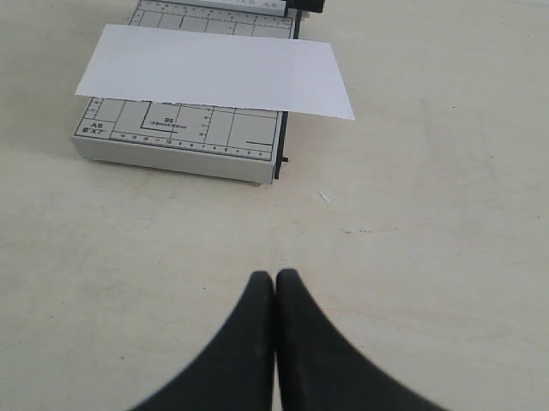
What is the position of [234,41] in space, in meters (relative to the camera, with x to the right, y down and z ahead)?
(-0.041, -0.154, 0.449)

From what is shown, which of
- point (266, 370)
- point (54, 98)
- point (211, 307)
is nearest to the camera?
point (266, 370)

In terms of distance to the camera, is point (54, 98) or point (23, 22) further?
point (23, 22)

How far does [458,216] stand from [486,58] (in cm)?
23.7

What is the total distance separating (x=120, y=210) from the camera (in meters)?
0.372

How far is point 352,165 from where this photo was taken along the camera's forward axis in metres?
0.413

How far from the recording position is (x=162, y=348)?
31.1 cm

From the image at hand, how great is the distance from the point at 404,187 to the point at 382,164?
0.104ft

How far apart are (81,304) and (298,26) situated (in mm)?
350

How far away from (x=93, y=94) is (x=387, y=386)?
0.396 m

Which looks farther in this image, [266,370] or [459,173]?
[459,173]

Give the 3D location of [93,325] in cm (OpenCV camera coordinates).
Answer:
(-13.3, 10.3, 31.7)

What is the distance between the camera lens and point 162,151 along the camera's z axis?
0.367 meters

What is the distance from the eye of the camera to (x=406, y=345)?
0.322 meters

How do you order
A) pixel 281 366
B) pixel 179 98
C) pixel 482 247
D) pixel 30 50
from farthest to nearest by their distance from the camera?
pixel 30 50 → pixel 179 98 → pixel 482 247 → pixel 281 366

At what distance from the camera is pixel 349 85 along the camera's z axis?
1.555ft

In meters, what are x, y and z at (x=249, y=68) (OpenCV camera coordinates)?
(-0.024, -0.120, 0.427)

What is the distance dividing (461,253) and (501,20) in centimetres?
36.0

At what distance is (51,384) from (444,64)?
1.634 ft

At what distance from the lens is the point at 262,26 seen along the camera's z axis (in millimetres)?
465

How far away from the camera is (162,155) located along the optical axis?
37.3 cm

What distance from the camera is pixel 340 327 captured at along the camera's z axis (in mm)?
327

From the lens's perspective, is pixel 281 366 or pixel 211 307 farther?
pixel 211 307
